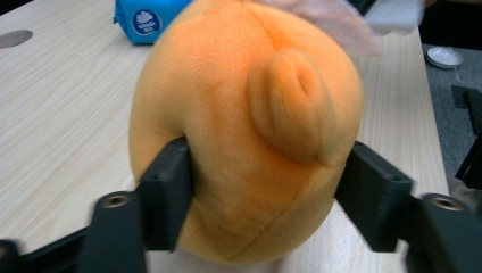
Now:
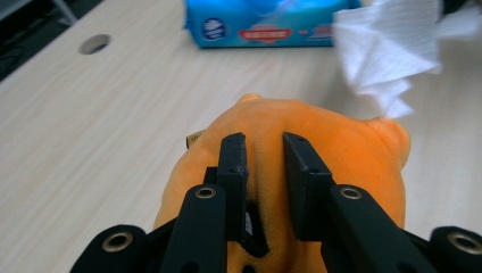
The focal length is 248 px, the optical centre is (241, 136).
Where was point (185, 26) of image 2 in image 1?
[115, 19]
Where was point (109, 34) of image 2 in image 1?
[33, 30]
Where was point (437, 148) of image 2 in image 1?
[363, 129]
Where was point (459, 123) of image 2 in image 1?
[381, 107]
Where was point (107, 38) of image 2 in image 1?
[29, 33]
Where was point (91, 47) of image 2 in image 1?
[7, 41]
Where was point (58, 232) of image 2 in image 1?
out of view
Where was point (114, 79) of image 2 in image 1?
[29, 72]
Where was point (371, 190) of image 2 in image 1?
hidden
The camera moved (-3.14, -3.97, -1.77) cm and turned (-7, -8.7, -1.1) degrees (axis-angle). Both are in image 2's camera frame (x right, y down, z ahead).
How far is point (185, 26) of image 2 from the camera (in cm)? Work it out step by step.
In image 1: (115, 19)
Lens distortion: small
Without the rotation = (115, 19) rotated by (7, 8.7, 1.1) degrees = (155, -14)
Shift in y = -14 - 26 = -40 px
Pixels from centre = -14 - 136 = -150 px
Depth = (focal length × move down - pixels from centre × move ahead) / shift = (248 × (-3.97) - (-150) × (-1.77)) / (-40) = (-984.56 - 265.5) / (-40) = -1250.06 / (-40) = 31.3 cm
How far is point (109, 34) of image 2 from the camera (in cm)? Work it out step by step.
In image 1: (33, 30)
Lens distortion: small
Without the rotation = (33, 30) rotated by (7, 8.7, 1.1) degrees = (83, 2)
Shift in y = 2 - 34 = -32 px
Pixels from centre = 2 - 136 = -134 px
Depth = (focal length × move down - pixels from centre × move ahead) / shift = (248 × (-3.97) - (-134) × (-1.77)) / (-32) = (-984.56 - 237.18) / (-32) = -1221.74 / (-32) = 38.2 cm
